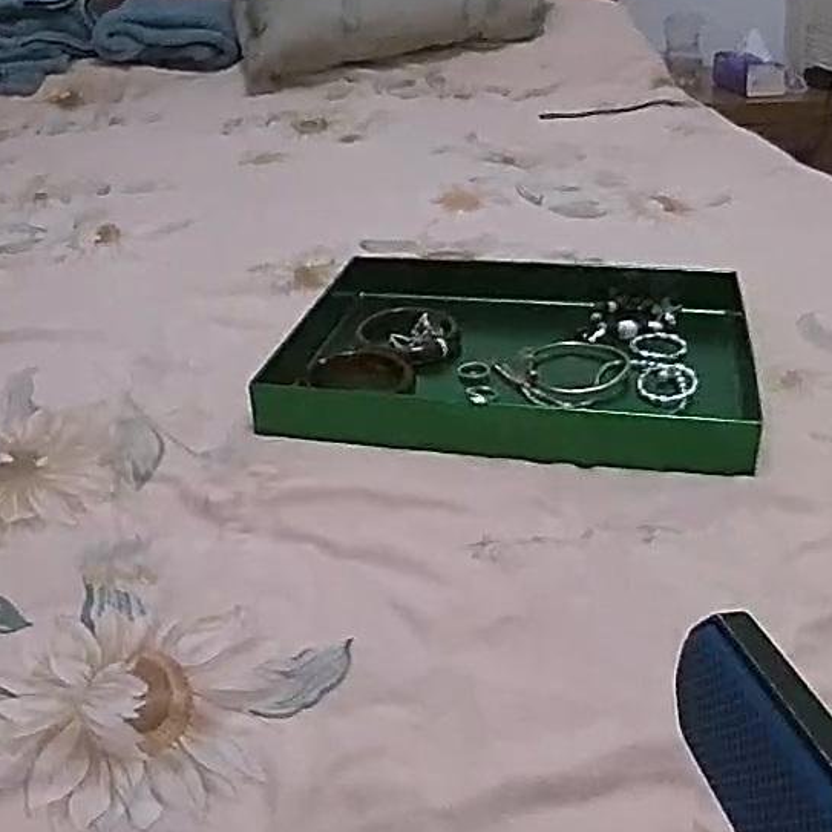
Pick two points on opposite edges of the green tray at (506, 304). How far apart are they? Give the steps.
Actual span ≈ 32.2 cm
Edges: (278, 346), (756, 375)
Span in pixels = √((756 - 278)² + (375 - 346)²) = 479 px
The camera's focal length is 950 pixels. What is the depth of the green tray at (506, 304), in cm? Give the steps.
Distance from the camera = focal length × actual span / span in pixels = 950 × 32.2 / 479 = 63.9 cm
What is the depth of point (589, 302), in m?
0.69
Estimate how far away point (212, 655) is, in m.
0.40
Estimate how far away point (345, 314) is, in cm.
72.2
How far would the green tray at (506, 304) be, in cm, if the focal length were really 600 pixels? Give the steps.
Distance from the camera = focal length × actual span / span in pixels = 600 × 32.2 / 479 = 40.3 cm
